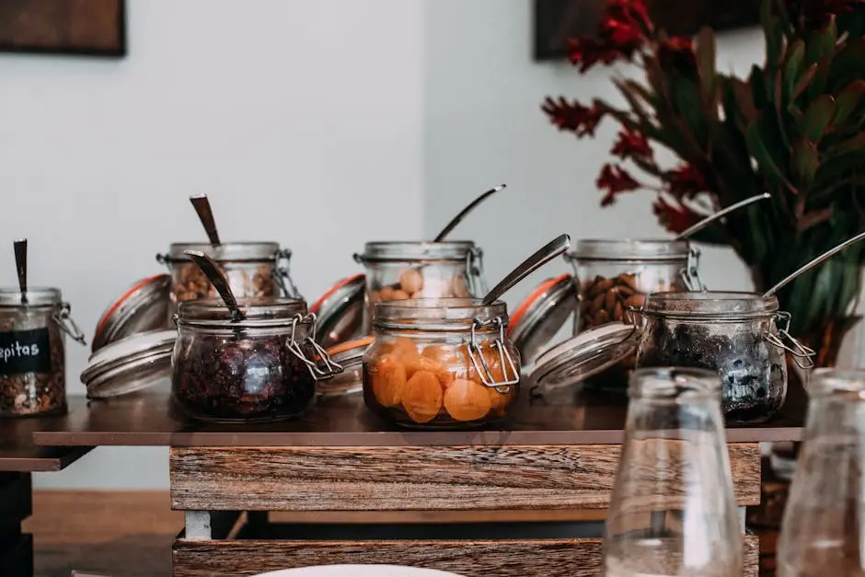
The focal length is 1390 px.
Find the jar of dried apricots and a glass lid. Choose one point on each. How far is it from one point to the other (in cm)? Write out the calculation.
Jar of dried apricots: at (441, 363), depth ≈ 98.4 cm
Glass lid: at (585, 354), depth ≈ 108.0 cm
Gap in the image plane ≈ 11.3 cm
Depth gap = 108.0 − 98.4 = 9.6 cm
Straight-line distance = √(gap in the image plane² + depth gap²) = √(11.3² + 9.6²) = 14.8 cm
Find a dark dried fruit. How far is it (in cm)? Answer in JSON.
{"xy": [240, 377], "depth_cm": 101.7}
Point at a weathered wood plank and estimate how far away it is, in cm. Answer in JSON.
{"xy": [413, 475], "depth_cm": 98.9}
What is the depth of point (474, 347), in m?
0.986
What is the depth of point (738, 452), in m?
0.994
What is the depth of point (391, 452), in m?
0.988
